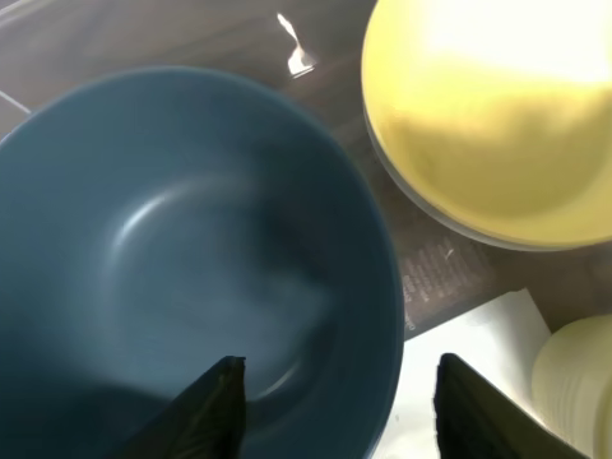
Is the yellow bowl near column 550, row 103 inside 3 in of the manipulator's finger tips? No
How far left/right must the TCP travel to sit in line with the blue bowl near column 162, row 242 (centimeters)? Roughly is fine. Left: 8 cm
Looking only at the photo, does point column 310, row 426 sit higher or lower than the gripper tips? Lower
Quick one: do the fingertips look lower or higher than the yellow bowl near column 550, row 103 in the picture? Lower
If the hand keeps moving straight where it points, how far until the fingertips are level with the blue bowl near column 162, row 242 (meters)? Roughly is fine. About 0.09 m
